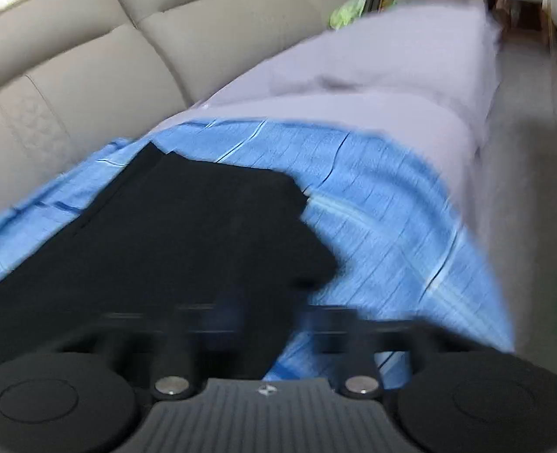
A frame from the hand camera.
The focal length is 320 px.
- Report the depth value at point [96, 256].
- 22.6 centimeters
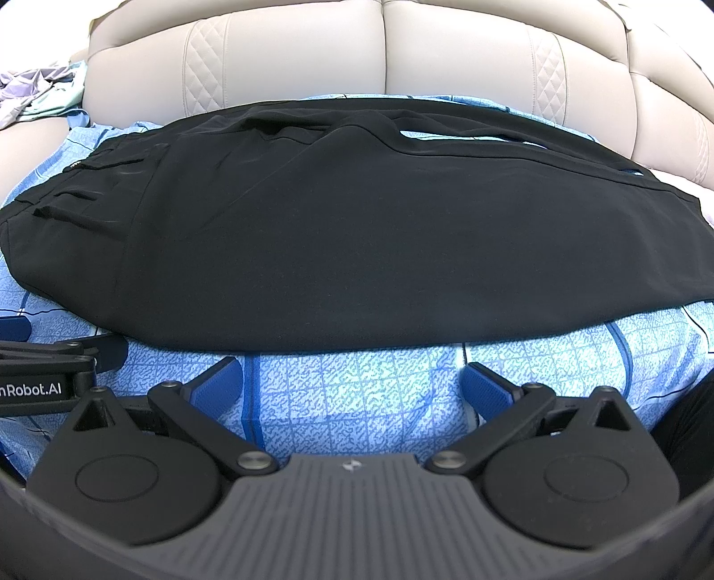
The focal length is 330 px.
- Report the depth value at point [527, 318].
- 15.6 centimeters
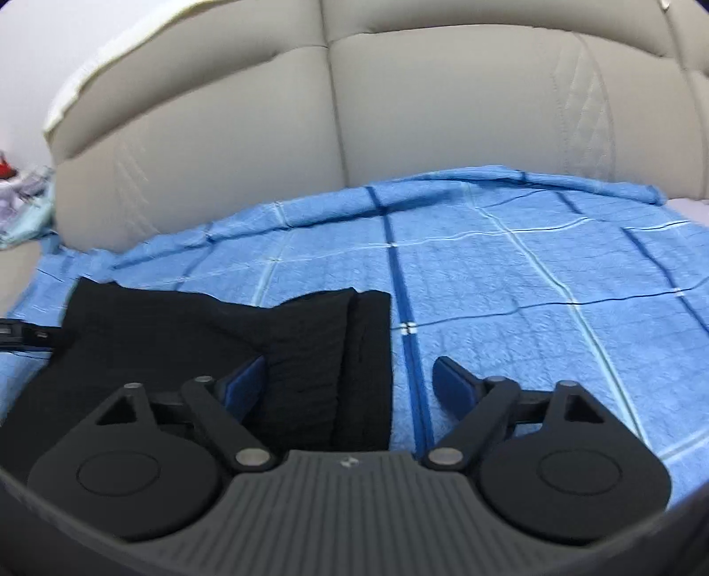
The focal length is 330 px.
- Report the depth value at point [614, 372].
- 13.0 centimeters
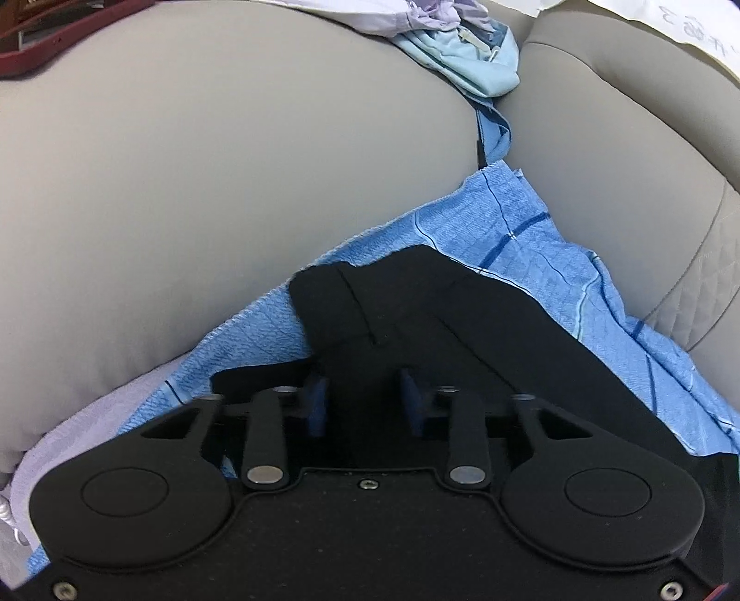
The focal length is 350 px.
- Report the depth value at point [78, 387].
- 12.0 centimeters
